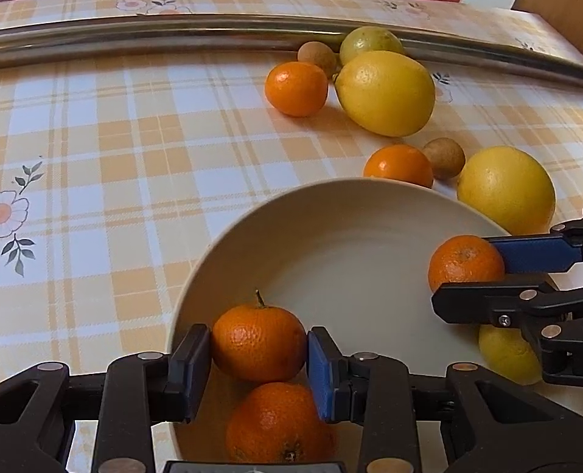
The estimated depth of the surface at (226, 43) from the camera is thirty centimetres.
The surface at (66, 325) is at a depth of seventeen centimetres.
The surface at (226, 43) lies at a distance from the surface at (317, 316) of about twenty-one centimetres.
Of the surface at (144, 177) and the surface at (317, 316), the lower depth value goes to the surface at (317, 316).
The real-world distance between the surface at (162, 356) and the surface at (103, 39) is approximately twenty-five centimetres.
